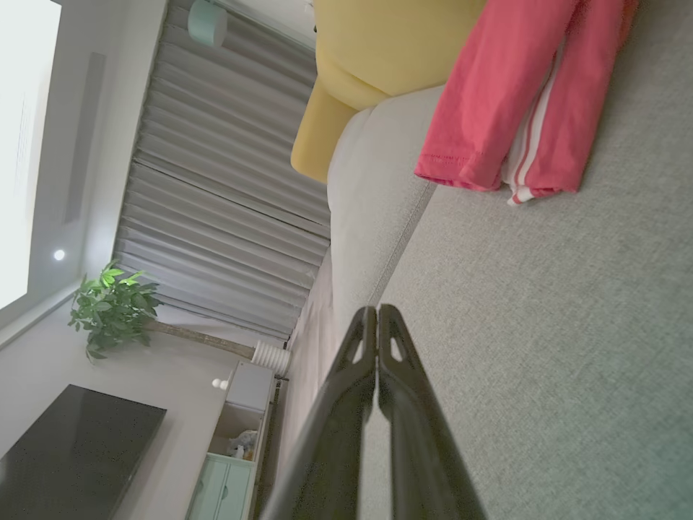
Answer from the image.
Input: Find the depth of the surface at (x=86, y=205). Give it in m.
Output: About 3.60 m from the camera.
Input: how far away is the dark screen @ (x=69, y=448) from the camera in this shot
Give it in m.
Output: Depth: 2.20 m.
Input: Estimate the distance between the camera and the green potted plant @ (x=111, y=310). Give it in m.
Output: Looks like 3.12 m.
